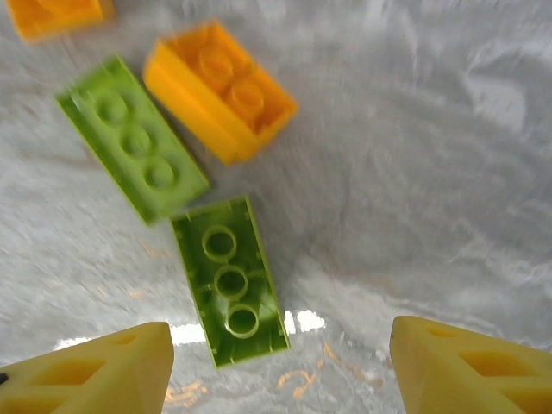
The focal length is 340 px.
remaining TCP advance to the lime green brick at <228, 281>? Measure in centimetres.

4.0 centimetres.

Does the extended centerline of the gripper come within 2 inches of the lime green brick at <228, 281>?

Yes

